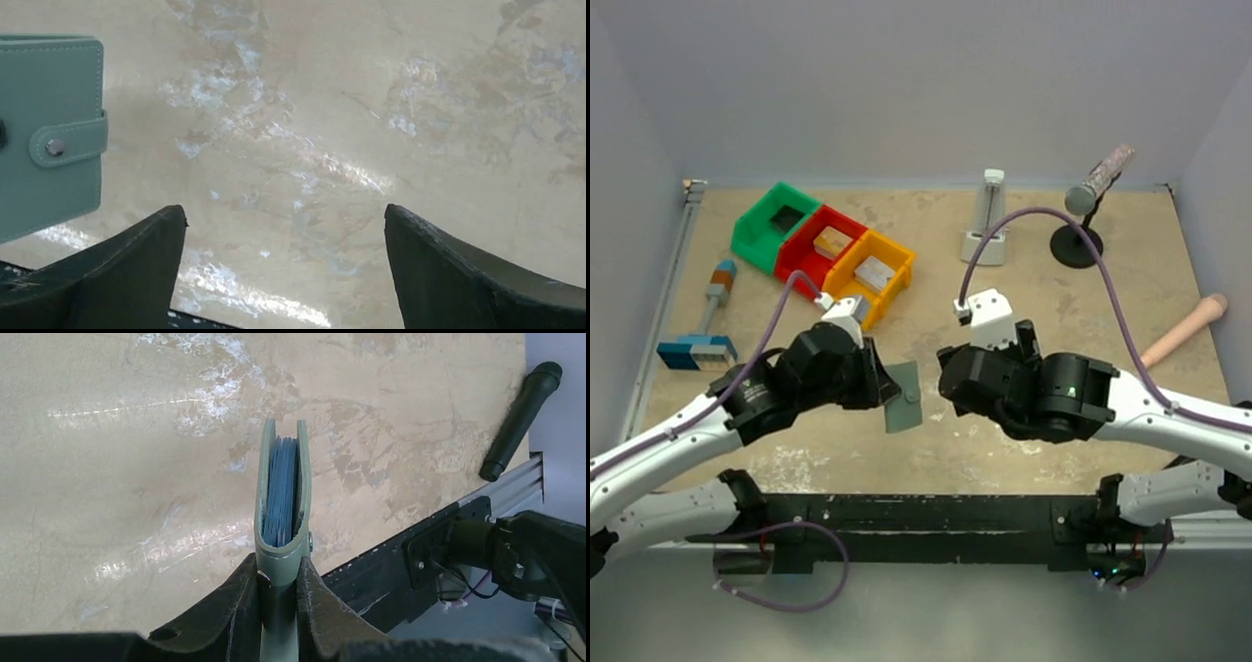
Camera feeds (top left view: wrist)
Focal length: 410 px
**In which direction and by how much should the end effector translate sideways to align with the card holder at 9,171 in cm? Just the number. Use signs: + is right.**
-12.9

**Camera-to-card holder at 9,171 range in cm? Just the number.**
19.0

